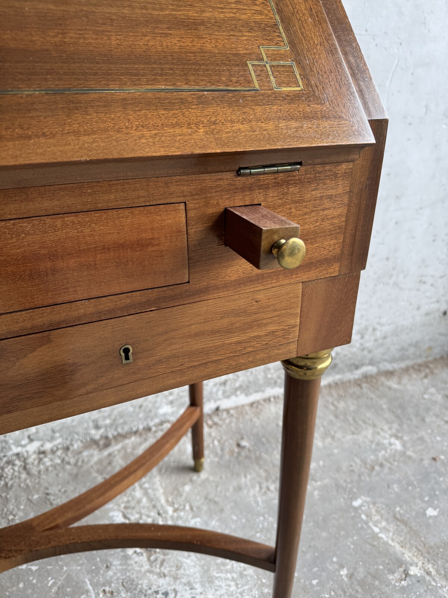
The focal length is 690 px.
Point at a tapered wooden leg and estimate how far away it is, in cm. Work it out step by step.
Pixel: (198, 425)
Edges: (196, 382), (199, 471)
Apparent size = sqrt((199 - 196)^2 + (471 - 382)^2) = 89 px
Real size: about 16.1 cm
Distance from the camera = focal length * real size / apparent size = 690 * 16.1 / 89 = 124.8 cm
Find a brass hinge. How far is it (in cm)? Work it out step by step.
Pixel: (268, 169)
Edges: (236, 172), (301, 165)
Apparent size = sqrt((301 - 236)^2 + (172 - 165)^2) = 65 px
Real size: about 5.9 cm
Distance from the camera = focal length * real size / apparent size = 690 * 5.9 / 65 = 62.6 cm
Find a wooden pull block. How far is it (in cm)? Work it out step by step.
Pixel: (257, 234)
Edges: (225, 221), (297, 237)
Apparent size = sqrt((297 - 225)^2 + (237 - 221)^2) = 74 px
Real size: about 6.2 cm
Distance from the camera = focal length * real size / apparent size = 690 * 6.2 / 74 = 57.8 cm
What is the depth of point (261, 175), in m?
0.628
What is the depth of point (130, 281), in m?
0.618
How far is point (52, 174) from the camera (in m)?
0.552
